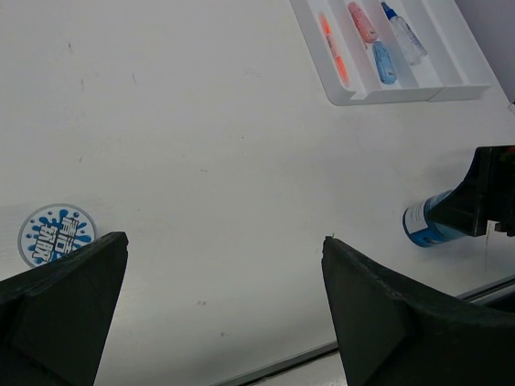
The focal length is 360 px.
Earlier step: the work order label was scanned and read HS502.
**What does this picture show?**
A view from above of a scuffed white table with dark gripper fingers at the bottom, a round blue-and-white item at the left, a divided white tray at the top and a blue cylindrical item near a black gripper at the right.

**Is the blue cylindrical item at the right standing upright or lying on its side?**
Lying on its side

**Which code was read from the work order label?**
HS502

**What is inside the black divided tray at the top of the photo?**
The tray is white; it holds a few pens and small colourful items

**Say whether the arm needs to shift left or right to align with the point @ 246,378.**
right

